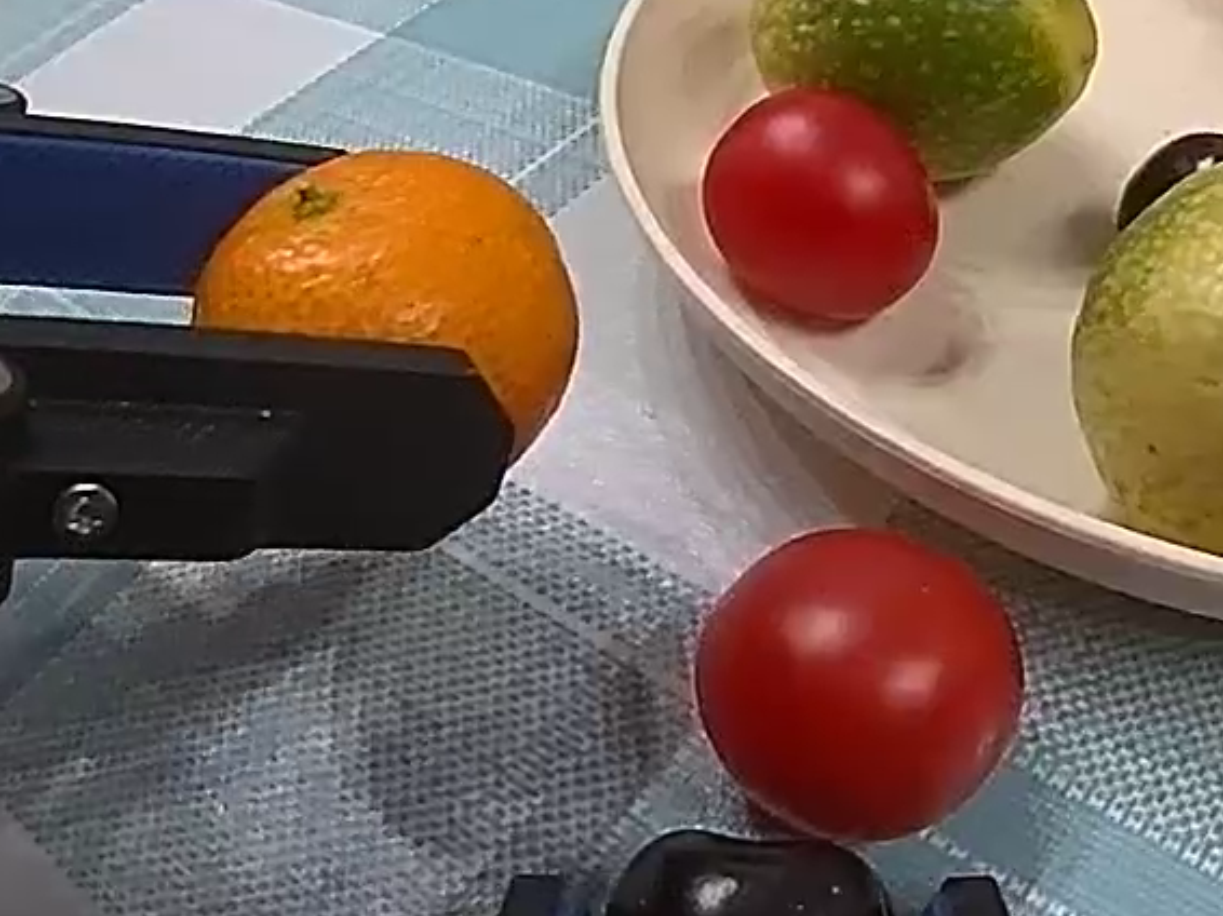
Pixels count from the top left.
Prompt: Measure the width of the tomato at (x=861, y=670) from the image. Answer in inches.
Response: 1.2 inches

